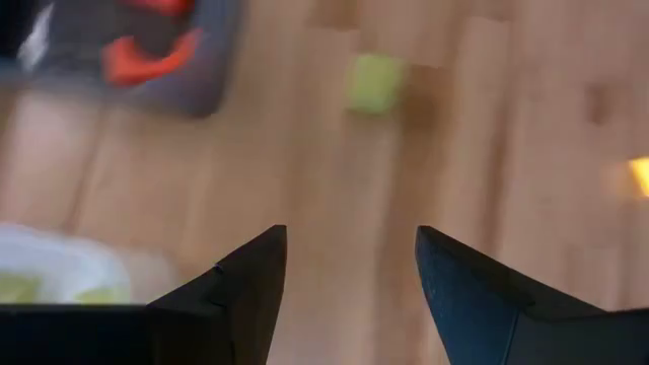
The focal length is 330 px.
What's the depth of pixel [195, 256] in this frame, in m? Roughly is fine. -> Pixel [195, 256] sits about 0.24 m away.
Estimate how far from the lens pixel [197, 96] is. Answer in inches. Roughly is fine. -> 10 in or so.
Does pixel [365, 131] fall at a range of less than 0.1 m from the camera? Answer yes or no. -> no
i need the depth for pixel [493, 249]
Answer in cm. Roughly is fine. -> Somewhere near 24 cm.
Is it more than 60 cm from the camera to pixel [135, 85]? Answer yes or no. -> no
